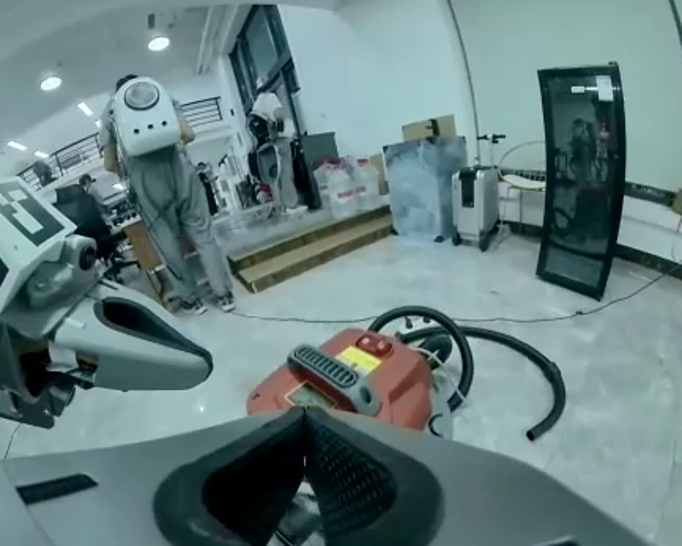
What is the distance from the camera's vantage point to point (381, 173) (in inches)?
109.45

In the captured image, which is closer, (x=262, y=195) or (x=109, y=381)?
(x=109, y=381)

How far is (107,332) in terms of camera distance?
0.099 metres

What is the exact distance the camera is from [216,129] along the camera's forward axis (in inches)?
234.61

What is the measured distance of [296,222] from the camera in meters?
2.418

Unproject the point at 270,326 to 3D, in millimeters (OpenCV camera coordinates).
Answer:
(-385, 293, 1235)

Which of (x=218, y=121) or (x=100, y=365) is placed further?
(x=218, y=121)

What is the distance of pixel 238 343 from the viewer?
1.130 m

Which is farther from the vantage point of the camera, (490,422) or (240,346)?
(240,346)

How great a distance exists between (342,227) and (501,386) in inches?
78.00

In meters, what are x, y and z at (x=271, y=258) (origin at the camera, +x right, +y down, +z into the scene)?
(-0.589, -0.126, 1.970)

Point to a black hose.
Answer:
[533,354]

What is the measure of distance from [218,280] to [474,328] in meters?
1.489

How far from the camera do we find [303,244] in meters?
2.159

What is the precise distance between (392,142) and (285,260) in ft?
6.033

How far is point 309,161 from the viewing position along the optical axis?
2.661m

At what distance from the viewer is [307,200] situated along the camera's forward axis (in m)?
2.940

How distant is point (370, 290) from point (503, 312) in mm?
714
